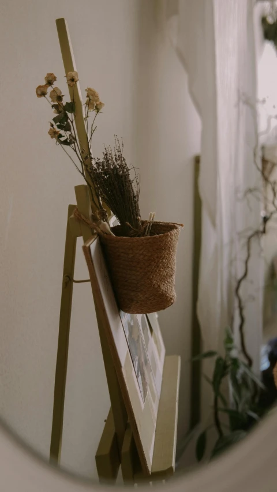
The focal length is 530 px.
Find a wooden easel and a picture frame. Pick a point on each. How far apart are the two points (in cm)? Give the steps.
Wooden easel: pixel (116, 420), depth ≈ 109.0 cm
Picture frame: pixel (130, 355), depth ≈ 102.2 cm
Gap in the image plane ≈ 15.0 cm
Depth gap = 109.0 − 102.2 = 6.8 cm
Distance = √(gap in the image plane² + depth gap²) = √(15.0² + 6.8²) = 16.5 cm
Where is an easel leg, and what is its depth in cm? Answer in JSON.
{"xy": [62, 343], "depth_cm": 106.3}
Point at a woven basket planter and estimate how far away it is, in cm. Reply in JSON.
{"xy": [142, 268], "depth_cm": 97.3}
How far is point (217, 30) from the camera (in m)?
1.61
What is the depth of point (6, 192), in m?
1.05
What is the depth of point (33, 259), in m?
1.14
